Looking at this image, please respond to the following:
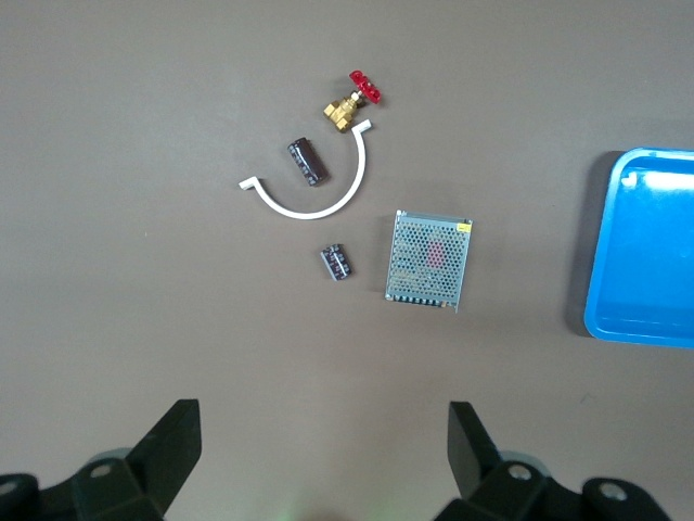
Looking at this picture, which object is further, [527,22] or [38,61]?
[38,61]

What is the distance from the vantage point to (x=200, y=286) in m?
0.631

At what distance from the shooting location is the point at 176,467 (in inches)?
5.17

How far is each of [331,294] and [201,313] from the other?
20.2cm

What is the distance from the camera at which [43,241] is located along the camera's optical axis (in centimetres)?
63.0

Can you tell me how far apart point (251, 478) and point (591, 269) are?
62.0 centimetres

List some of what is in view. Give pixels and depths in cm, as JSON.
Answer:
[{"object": "dark cylindrical capacitor", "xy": [306, 162], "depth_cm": 56.5}]

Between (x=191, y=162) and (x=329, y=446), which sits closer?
(x=191, y=162)

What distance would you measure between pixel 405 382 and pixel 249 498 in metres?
0.329

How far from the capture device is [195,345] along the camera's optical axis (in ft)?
2.130

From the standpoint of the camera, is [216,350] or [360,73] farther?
[216,350]

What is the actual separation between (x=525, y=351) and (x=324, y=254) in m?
0.332

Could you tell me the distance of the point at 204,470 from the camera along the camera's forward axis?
688 millimetres

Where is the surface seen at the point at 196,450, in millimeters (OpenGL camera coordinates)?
(-55, -67, -150)

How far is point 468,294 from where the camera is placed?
615 millimetres

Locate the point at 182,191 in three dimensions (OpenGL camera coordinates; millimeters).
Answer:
(-243, 107, -607)

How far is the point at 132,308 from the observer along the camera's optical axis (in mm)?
643

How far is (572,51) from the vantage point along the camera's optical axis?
550 millimetres
